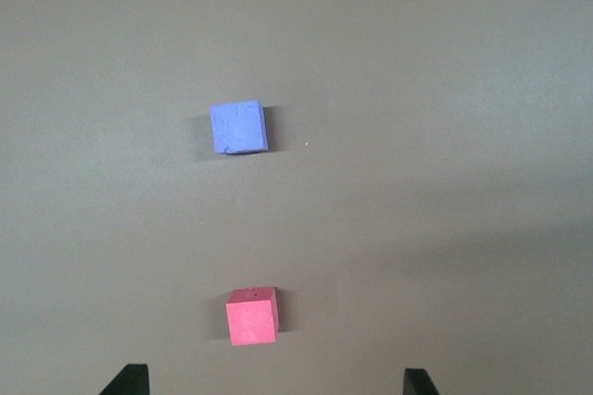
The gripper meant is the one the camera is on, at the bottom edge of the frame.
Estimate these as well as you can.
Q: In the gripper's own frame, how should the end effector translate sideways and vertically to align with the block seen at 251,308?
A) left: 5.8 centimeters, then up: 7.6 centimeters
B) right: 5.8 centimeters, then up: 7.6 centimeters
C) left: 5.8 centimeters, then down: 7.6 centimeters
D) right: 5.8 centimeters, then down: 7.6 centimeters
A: C
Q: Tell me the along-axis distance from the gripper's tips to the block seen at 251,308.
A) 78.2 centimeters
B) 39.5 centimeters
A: B
